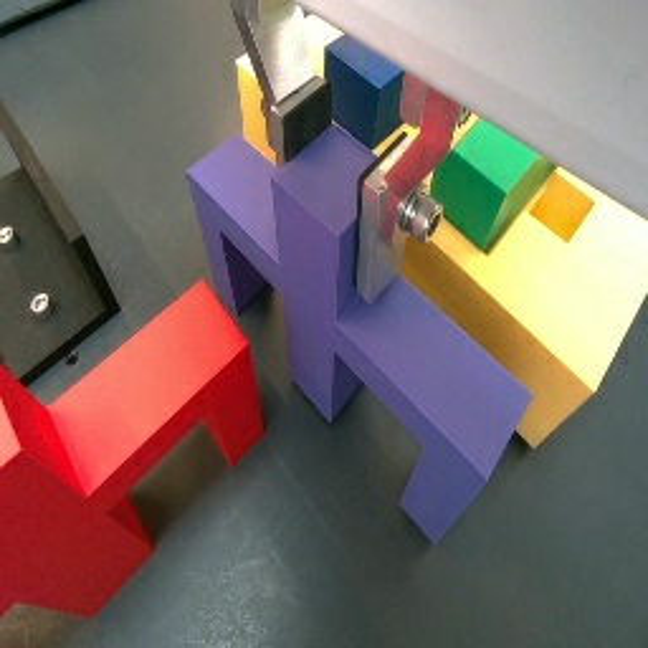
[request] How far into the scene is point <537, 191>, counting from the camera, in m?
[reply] 0.205 m.
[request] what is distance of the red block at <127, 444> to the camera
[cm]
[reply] 12.7 cm.
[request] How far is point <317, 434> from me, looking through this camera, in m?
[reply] 0.200 m.
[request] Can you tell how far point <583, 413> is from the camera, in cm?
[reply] 20.9 cm.
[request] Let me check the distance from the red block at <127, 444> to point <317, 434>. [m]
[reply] 0.096 m.
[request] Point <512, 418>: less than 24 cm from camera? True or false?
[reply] True.
